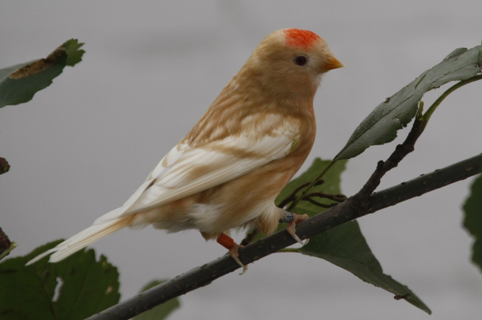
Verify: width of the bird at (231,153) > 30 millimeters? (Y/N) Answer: Y.
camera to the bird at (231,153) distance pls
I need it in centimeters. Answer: 25.9
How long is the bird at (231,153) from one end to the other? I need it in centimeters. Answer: 12.4
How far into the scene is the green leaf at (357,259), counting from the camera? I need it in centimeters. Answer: 24.1
